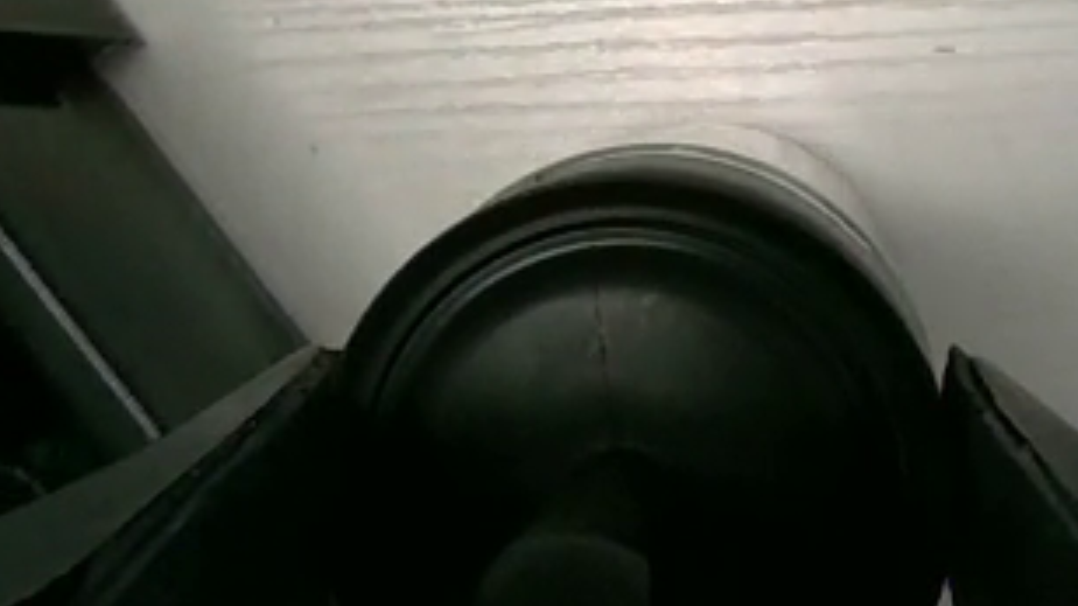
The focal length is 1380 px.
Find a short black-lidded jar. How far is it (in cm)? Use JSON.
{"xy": [722, 334], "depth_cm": 12.5}
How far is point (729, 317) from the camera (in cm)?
12.5
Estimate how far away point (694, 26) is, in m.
0.244
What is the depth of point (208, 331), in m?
0.211
